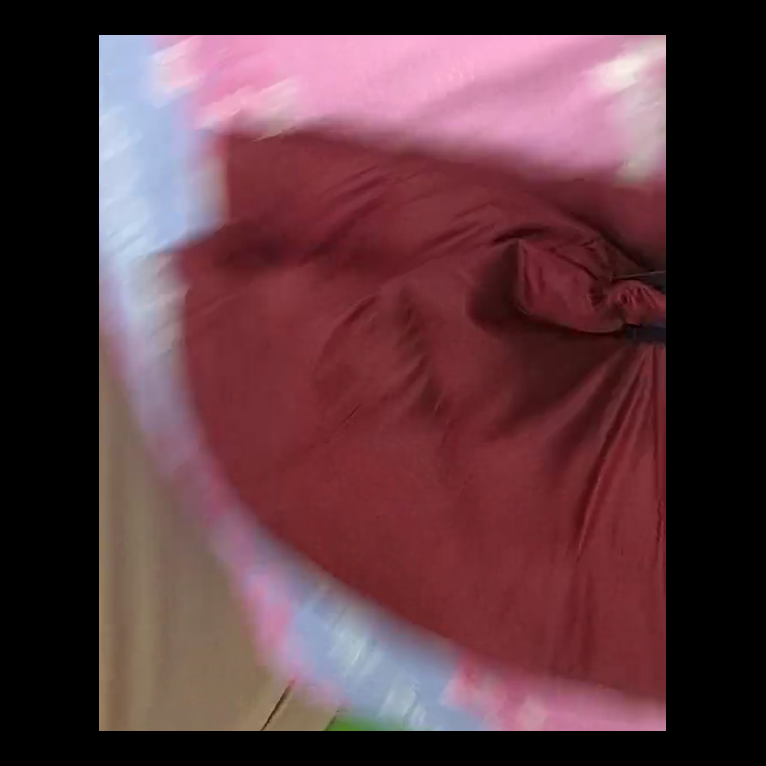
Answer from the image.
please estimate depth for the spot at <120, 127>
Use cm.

around 38.2 centimeters

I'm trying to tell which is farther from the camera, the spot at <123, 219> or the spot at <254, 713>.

the spot at <254, 713>

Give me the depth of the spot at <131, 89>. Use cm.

around 34.9 centimeters

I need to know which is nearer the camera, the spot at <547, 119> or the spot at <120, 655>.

the spot at <547, 119>

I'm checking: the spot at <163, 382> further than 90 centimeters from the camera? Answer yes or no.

no

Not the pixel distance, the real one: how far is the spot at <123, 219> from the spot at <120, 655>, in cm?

around 49.5 centimeters

